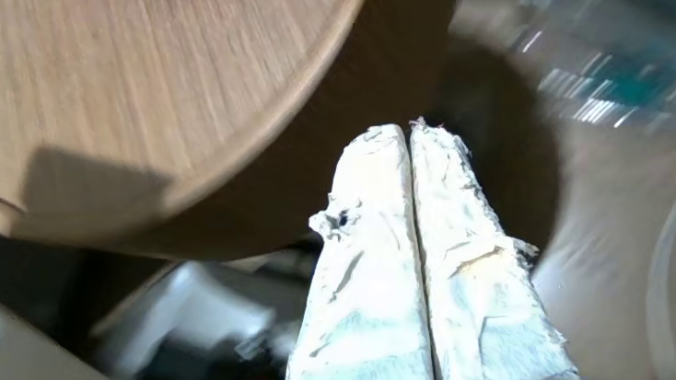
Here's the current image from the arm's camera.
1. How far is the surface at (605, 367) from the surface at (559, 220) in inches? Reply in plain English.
Somewhere around 8.0 in.
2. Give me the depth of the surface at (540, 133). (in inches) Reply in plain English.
It's 32.9 in away.
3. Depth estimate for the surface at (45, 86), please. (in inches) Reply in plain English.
The surface at (45, 86) sits about 15.6 in away.
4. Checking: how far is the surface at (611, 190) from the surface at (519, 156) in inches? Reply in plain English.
Looks like 5.2 in.
